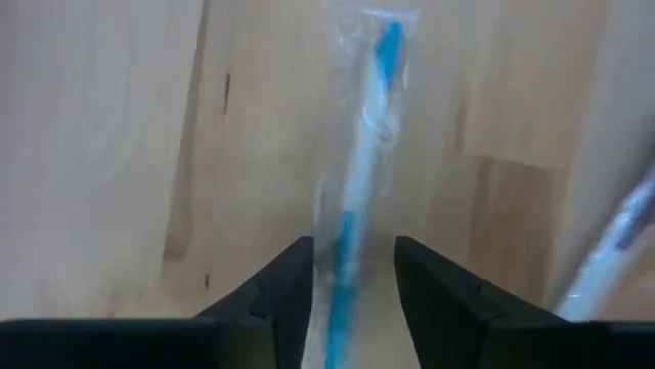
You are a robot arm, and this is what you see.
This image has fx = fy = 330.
How far left/right must the TCP travel to sit in line with the toothbrush seen at 385,59? Answer: right 8 mm
Tell me the distance from the camera to the toothbrush seen at 385,59. Answer: 108 mm
To point my fingers straight at the toothbrush seen at 385,59, up or down in my image? Answer: up
